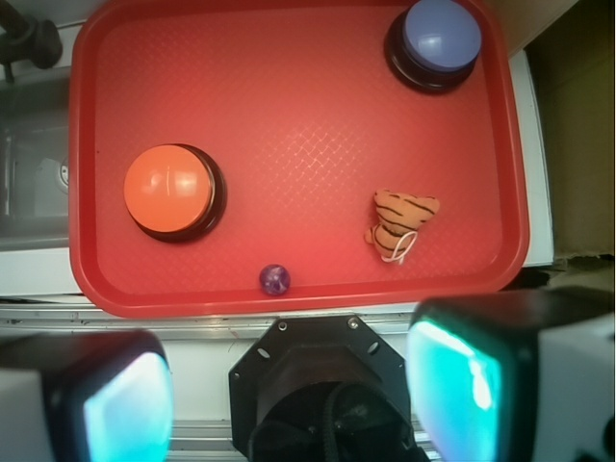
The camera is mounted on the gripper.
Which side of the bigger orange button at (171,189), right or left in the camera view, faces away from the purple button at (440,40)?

left

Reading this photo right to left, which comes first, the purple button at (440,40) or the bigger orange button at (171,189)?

the purple button

